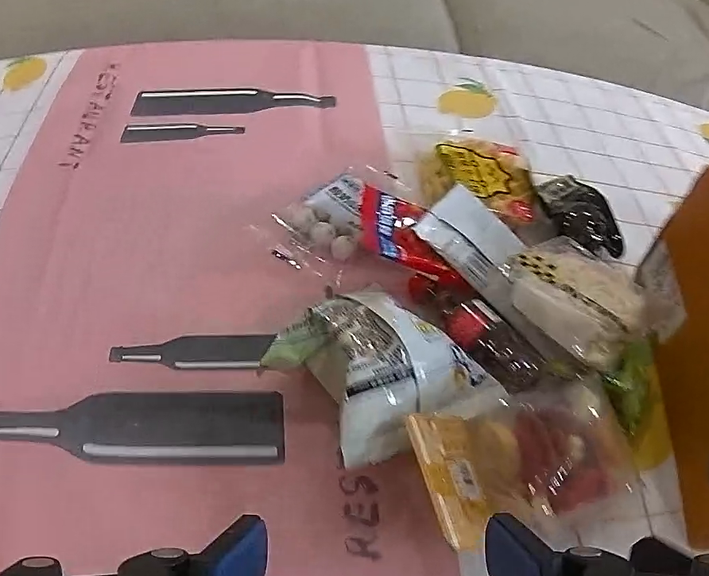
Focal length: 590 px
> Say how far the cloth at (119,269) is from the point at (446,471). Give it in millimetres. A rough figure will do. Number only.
237
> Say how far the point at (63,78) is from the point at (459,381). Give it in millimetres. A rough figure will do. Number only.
469
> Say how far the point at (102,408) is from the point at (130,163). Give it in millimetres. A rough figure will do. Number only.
208
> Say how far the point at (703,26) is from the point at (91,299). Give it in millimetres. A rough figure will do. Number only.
1028
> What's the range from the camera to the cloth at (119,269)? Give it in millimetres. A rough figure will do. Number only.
358
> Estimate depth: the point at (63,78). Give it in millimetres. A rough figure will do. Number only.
502
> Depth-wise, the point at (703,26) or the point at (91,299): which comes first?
point at (91,299)
